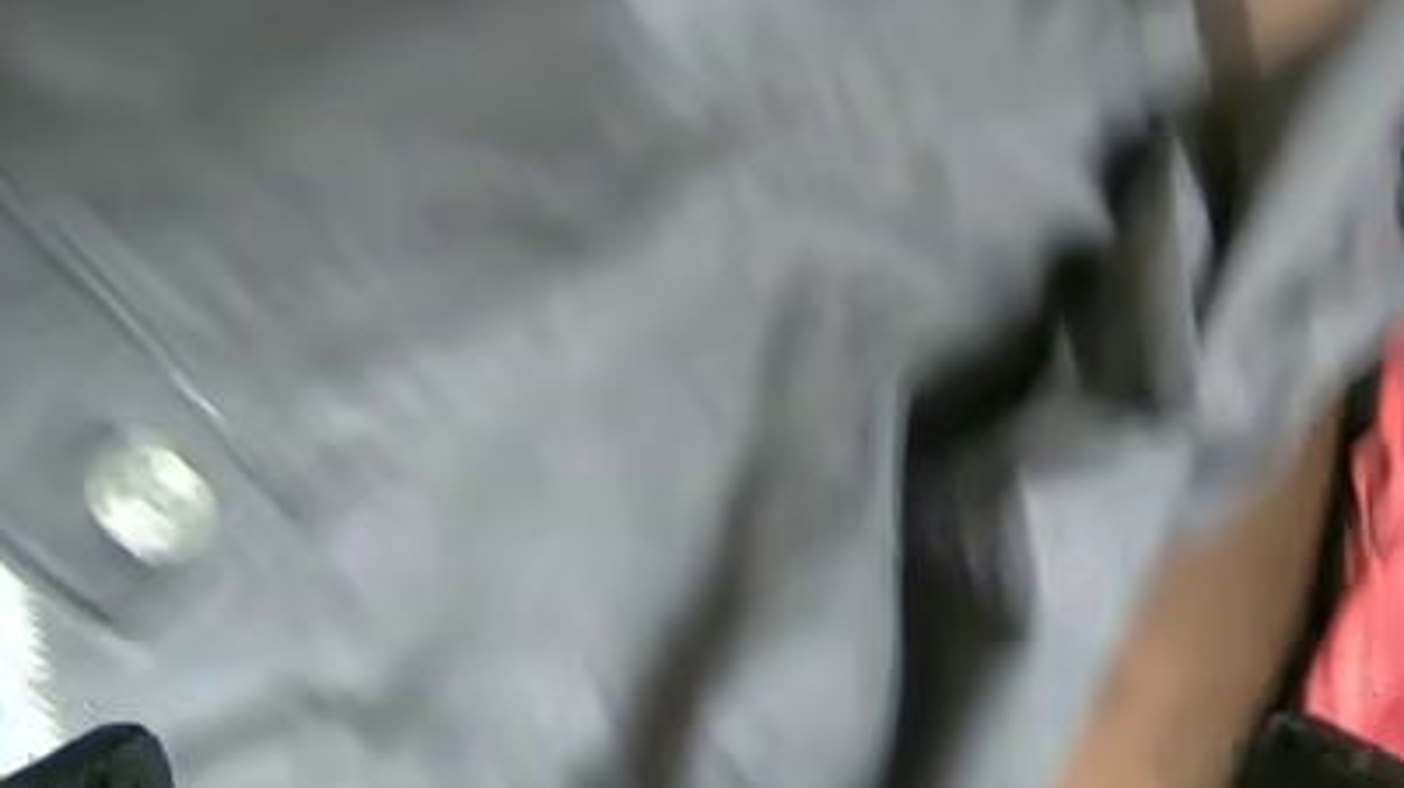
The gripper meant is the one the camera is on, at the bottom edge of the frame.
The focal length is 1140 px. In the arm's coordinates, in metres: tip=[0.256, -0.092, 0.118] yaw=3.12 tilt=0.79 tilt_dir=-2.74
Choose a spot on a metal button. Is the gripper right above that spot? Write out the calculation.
Metal button: at (148, 495)
Spot straight below the gripper: (175, 475)
Error right in the picture ≈ -0.005 m
Error up in the picture ≈ -0.003 m
Picture right, in the arm's axes = (cos(yaw), sin(yaw)) = (cos(3.12), sin(3.12)) = (-1.000, 0.022)
Picture up, in the arm's axes = (-sin(yaw), cos(yaw)) = (-0.022, -1.000)
Move = error right × picture right + error up × picture up = -0.005 × (-1.000, 0.022) + (-0.003) × (-0.022, -1.000) = (0.005, 0.003) m
New position = tip + move = (0.256, -0.092) + (0.005, 0.003) = (0.261, -0.089) m
Length of the move = √(0.005² + 0.003²) = 0.006 m
Lined up (within 0.02 m)? 0.006 < 0.02, so yes
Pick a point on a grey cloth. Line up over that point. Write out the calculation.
Grey cloth: at (635, 271)
Spot straight below the gripper: (175, 475)
Error right in the picture ≈ 0.097 m
Error up in the picture ≈ 0.030 m
Picture right, in the arm's axes = (cos(yaw), sin(yaw)) = (cos(3.12), sin(3.12)) = (-1.000, 0.022)
Picture up, in the arm's axes = (-sin(yaw), cos(yaw)) = (-0.022, -1.000)
Move = error right × picture right + error up × picture up = 0.097 × (-1.000, 0.022) + 0.030 × (-0.022, -1.000) = (-0.098, -0.028) m
New position = tip + move = (0.256, -0.092) + (-0.098, -0.028) = (0.158, -0.120) m
Length of the move = √((-0.098)² + (-0.028)²) = 0.102 m
Lined up before moving (within 0.02 m)? 0.102 ≥ 0.02, so no
